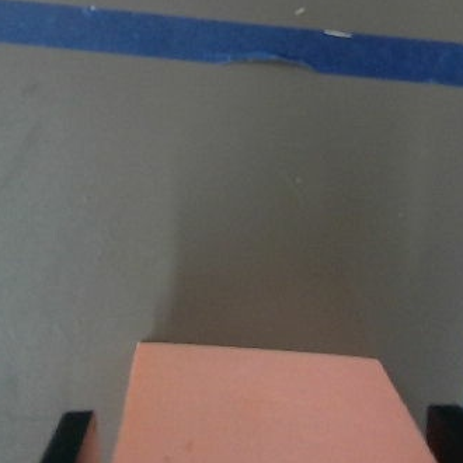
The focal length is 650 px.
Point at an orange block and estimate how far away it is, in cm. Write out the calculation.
Pixel: (243, 441)
Endpoints: (118, 438), (421, 438)
Size in pixels = 421 - 118 = 303 px
Actual size ≈ 5.9 cm
Depth = focal length · actual size / size in pixels = 650 · 5.9 / 303 = 12.7 cm
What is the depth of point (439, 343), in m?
0.168
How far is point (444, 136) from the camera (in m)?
0.157
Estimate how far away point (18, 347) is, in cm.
16.9
